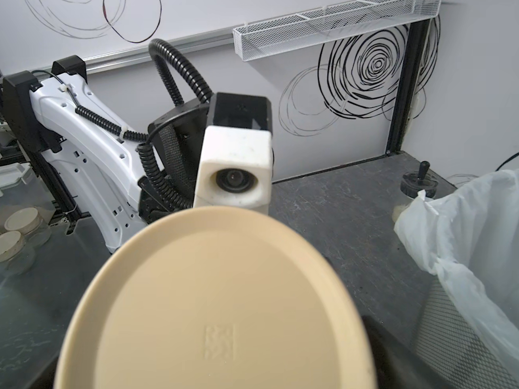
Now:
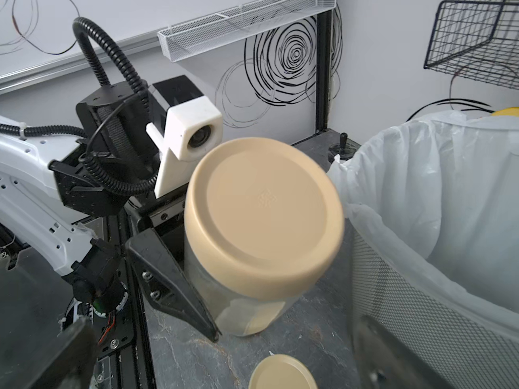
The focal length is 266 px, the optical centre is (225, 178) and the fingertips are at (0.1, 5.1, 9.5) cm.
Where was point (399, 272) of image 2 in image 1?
[499, 360]
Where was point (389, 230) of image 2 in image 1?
[493, 305]
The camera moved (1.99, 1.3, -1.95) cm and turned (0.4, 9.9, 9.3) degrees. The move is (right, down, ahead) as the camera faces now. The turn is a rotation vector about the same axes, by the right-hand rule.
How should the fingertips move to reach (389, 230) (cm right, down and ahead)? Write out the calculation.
Same point in image 1: (493, 305)
Lens distortion: small
Without the rotation = (493, 305) rotated by (-0.4, -9.9, -9.3) degrees = (428, 254)
Shift in x = 428 - 389 = 39 px
Pixels from centre = 428 - 225 = 203 px
Depth = (focal length * move right - pixels from centre * move ahead) / shift = (266 * 1.99 - 203 * (-1.95)) / 39 = (529.34 - (-395.85)) / 39 = 925.19 / 39 = 23.7 cm
Right of the camera ~ 14.7 cm
Down from the camera ~ 4.3 cm
From the fingertips = (right, down, depth) - fingertips = (14.7, 4.3, 23.7) - (0.1, 5.1, 9.5) = (14.6, -0.8, 14.2) cm
Between the fingers? no
